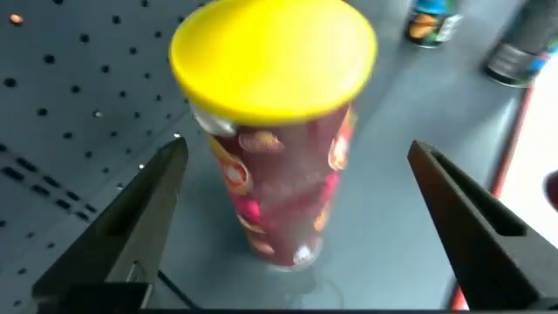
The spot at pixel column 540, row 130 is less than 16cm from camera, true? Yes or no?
No.
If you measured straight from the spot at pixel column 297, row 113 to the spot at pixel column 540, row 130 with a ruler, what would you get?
Around 37cm.
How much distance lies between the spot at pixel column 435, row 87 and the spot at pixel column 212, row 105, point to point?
Around 36cm.
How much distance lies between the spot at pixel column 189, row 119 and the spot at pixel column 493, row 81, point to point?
Around 38cm.
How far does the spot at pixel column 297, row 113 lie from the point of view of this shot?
Around 9cm.
